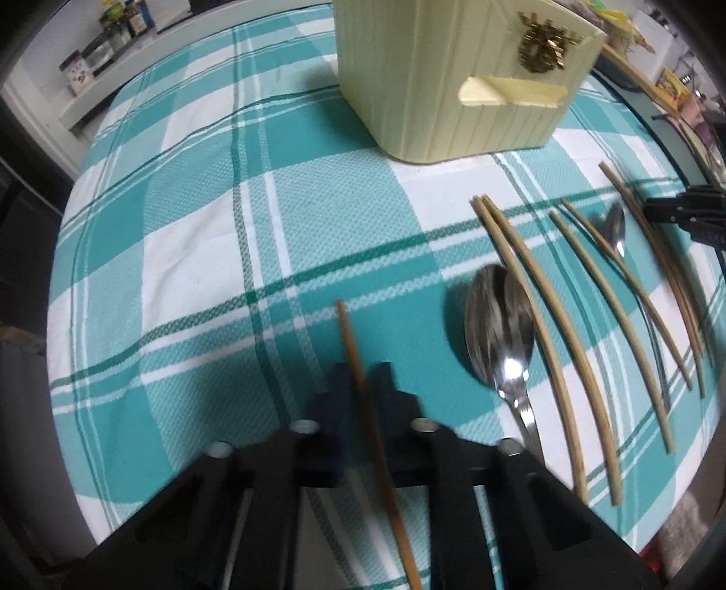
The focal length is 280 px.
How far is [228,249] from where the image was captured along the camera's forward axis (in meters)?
0.145

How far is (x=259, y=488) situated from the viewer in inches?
2.13

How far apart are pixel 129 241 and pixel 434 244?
20.9 centimetres

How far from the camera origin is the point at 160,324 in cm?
13.2

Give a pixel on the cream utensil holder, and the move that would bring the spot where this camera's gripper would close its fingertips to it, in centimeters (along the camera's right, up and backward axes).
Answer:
(435, 76), offset (3.6, 14.0, 3.3)

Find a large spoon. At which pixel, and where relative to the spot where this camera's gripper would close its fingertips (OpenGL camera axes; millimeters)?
(499, 331), offset (60, 22, 21)

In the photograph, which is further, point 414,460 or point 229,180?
point 229,180

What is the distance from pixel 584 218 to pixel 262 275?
211 millimetres

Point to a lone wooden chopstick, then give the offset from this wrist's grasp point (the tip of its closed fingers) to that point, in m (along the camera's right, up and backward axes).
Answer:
[346,331], offset (-0.006, 0.021, -0.001)

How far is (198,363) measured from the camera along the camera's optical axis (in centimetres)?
12.6

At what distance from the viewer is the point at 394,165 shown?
0.160m

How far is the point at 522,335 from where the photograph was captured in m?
0.110

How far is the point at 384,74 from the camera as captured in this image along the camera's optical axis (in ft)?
0.361

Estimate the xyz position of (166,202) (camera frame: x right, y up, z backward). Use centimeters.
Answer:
(-14.0, 7.1, -15.8)

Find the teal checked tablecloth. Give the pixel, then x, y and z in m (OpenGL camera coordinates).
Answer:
[181, 226], at (-0.116, 0.048, -0.151)

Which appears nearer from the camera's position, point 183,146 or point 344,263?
point 344,263

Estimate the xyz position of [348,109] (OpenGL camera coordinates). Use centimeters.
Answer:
(-0.9, 14.6, -17.9)

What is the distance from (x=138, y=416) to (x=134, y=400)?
0.010 m

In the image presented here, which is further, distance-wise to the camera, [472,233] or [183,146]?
[183,146]

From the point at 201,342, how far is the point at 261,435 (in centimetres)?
5.7

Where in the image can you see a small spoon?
(614, 226)

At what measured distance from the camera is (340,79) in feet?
0.557
